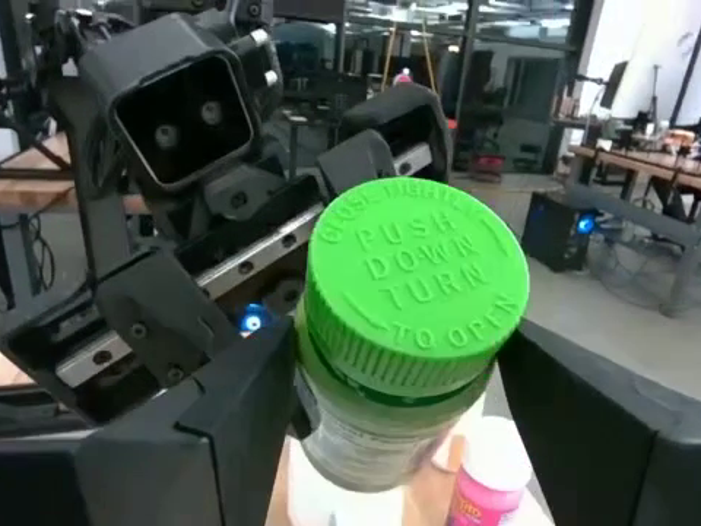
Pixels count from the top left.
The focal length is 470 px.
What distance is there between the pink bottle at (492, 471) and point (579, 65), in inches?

214.8 in

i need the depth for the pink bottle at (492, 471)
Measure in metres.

0.249 m

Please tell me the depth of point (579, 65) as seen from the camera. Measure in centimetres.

474.4 cm

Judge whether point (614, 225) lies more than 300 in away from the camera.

no

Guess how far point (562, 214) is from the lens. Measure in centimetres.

332.2 cm

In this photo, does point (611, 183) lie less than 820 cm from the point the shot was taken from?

yes

